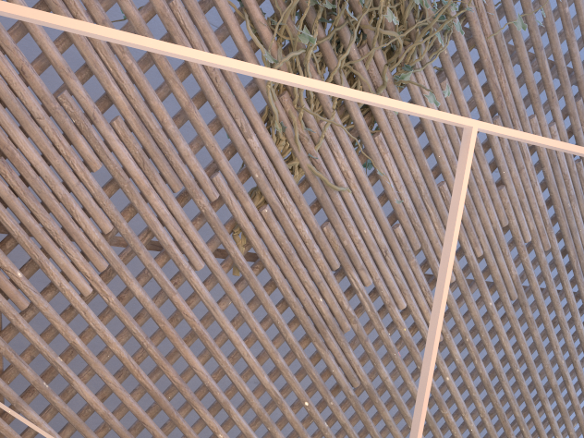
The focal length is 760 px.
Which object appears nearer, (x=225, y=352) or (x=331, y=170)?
(x=331, y=170)

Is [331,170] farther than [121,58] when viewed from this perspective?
Yes

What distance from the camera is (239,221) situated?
2.52 metres

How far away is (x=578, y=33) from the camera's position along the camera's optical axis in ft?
16.6

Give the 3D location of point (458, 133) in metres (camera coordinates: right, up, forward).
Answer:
(0.58, 0.26, 3.02)

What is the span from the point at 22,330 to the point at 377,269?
1249mm

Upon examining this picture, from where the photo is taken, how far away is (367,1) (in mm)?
2736

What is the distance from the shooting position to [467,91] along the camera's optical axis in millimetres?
4720

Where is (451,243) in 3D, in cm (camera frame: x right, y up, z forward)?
(20, -3, 106)

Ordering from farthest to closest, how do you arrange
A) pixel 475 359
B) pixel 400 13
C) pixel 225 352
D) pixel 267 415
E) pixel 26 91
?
pixel 225 352 > pixel 475 359 > pixel 400 13 > pixel 267 415 > pixel 26 91

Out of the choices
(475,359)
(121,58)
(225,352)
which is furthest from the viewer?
(225,352)

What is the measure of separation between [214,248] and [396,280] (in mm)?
717

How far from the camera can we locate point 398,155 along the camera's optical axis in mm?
2859

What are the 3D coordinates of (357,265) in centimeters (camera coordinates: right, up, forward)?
(22, -15, 279)

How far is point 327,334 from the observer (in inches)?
107

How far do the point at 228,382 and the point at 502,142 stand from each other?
69.6 inches

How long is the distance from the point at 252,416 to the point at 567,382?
163 cm

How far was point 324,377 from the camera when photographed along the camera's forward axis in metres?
2.80

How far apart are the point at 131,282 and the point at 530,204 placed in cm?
169

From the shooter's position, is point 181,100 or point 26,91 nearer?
point 26,91

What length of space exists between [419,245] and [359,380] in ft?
1.67

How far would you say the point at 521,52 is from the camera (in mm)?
3155

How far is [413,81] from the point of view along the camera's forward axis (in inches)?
109
